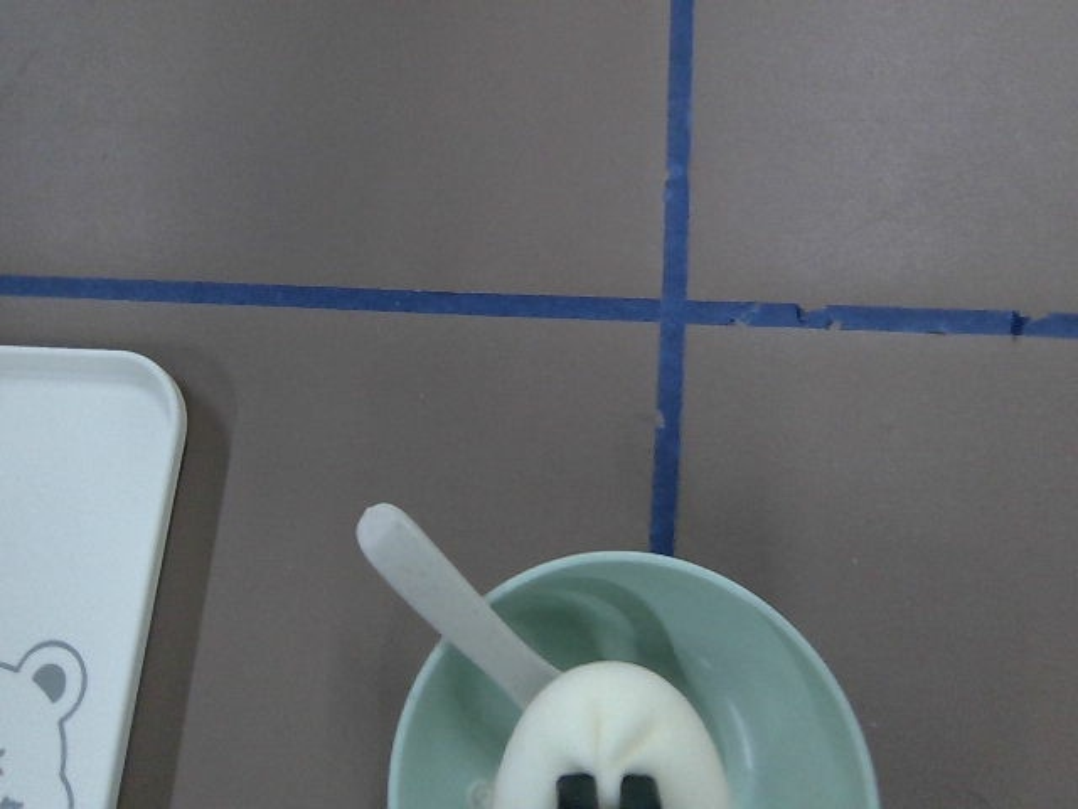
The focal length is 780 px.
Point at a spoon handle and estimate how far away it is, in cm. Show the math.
Position in the image: (394, 543)
Endpoints: (431, 622), (470, 585)
Size in pixels = sqrt((470 - 431)**2 + (622 - 585)**2) = 54 px
Real size ~ 1.5 cm
Distance from the camera = focal length * real size / size in pixels = 780 * 1.5 / 54 = 21.7 cm
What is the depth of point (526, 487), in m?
0.299
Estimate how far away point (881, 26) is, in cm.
32.7
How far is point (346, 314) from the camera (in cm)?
32.7
